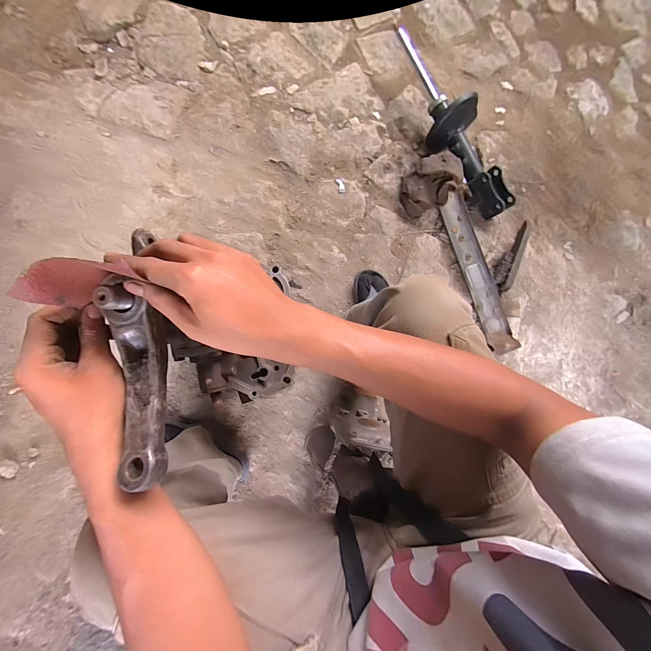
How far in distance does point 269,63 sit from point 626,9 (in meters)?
1.272

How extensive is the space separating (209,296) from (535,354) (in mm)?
986

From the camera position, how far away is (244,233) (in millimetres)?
803

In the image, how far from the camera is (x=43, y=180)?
75.0 cm

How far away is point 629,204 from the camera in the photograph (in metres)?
0.946

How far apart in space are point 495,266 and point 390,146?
0.488 meters

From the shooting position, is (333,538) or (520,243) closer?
(333,538)

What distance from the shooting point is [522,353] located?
2.848 feet

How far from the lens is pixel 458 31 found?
0.927 meters

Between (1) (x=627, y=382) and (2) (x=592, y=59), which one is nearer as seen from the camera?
(1) (x=627, y=382)

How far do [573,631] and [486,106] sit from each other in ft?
4.039

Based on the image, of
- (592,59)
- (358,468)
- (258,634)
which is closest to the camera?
(258,634)

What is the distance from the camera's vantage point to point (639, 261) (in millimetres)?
938

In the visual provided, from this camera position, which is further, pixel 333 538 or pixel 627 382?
pixel 627 382

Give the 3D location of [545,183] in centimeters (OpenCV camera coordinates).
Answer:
(71.0, -45.7, 92.3)

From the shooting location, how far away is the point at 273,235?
0.815m

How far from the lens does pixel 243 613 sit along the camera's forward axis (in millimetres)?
272

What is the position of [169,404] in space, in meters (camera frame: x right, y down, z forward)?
(-0.395, 0.201, 0.727)

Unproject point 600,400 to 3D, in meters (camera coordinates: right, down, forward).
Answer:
(0.832, 0.227, 0.867)

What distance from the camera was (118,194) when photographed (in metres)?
0.789

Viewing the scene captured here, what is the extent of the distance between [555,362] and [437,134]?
2.485 feet

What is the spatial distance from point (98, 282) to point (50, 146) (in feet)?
2.890

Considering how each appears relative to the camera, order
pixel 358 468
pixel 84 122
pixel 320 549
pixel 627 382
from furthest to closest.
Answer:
pixel 627 382
pixel 84 122
pixel 358 468
pixel 320 549
